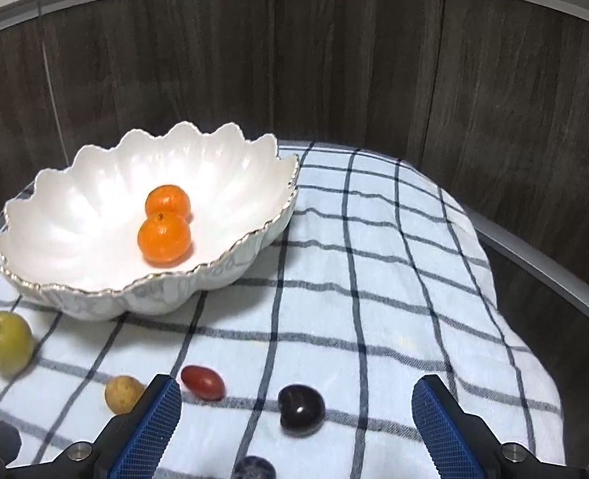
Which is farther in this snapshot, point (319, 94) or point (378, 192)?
point (319, 94)

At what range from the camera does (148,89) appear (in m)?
0.567

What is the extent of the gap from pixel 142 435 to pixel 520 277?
1.649ft

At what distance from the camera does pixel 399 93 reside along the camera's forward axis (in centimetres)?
49.2

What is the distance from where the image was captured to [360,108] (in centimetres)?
56.4

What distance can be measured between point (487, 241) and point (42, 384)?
53.7 cm

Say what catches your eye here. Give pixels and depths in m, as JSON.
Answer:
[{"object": "cloth", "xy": [379, 285], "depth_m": 0.275}, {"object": "white scalloped bowl", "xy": [71, 227], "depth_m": 0.326}, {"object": "green apple", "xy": [4, 342], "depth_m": 0.178}, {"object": "blueberry", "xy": [255, 475], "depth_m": 0.146}]

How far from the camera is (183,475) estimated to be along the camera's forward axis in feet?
0.504

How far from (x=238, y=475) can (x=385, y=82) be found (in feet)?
1.754

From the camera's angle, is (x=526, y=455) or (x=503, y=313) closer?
(x=526, y=455)

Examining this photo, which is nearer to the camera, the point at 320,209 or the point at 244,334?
the point at 244,334

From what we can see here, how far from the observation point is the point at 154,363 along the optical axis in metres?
0.216

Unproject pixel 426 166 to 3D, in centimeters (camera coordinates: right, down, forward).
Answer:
(19.8, -11.3, 50.7)

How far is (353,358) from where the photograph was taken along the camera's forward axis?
219 millimetres

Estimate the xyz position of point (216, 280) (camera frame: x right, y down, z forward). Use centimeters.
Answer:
(-5.2, 2.6, 23.3)

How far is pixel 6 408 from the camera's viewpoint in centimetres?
17.0

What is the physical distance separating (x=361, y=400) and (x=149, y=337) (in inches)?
6.00

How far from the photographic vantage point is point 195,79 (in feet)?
2.024
